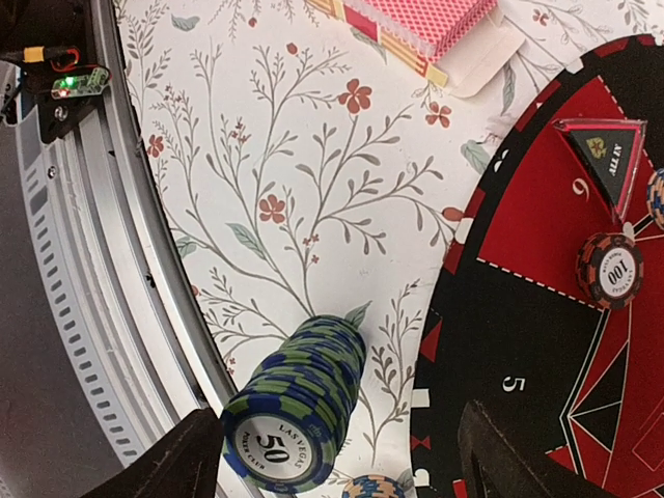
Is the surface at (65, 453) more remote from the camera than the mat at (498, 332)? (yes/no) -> yes
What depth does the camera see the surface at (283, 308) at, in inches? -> 7.5 inches
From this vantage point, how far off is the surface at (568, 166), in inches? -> 6.4 inches
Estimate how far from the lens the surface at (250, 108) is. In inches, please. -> 7.5 inches
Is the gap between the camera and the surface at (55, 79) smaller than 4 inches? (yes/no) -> no
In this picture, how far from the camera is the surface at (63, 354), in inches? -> 8.6 inches
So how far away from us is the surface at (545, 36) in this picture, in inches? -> 6.4 inches
